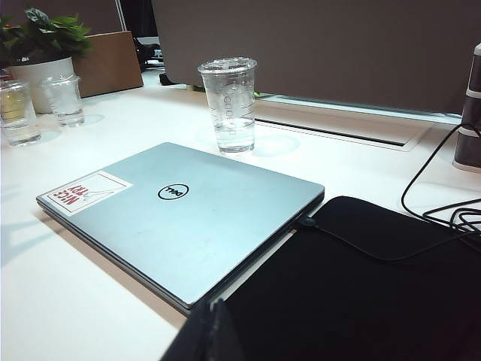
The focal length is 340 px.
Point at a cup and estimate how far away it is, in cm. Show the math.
Position in the image: (17, 113)
Endpoints: (8, 80), (23, 145)
Size in pixels = √((23 - 8)² + (145 - 80)²) = 67 px
Actual size ≈ 13.1 cm
Depth = focal length × actual size / size in pixels = 340 × 13.1 / 67 = 66.5 cm
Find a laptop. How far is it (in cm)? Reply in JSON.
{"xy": [181, 216], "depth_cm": 39.4}
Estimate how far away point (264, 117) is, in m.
0.751
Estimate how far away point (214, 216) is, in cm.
38.6
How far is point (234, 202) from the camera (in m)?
0.410
